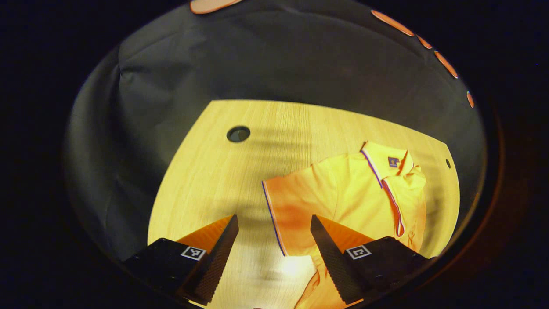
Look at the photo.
Question: For my depth test, please say which of point (288, 210) and point (356, 250) is the farther object. Answer in JSON.
Answer: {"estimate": "point (288, 210)"}

Question: Which is farther out, point (304, 255) or point (379, 188)? Answer in JSON.
Answer: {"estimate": "point (379, 188)"}

Question: Quick one: depth of point (193, 132) (cm)? Answer in JSON.
Answer: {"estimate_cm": 32.4}

Question: Is it the case that point (332, 66) is closer to the camera than point (244, 70)? Answer in JSON.
Answer: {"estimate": true}

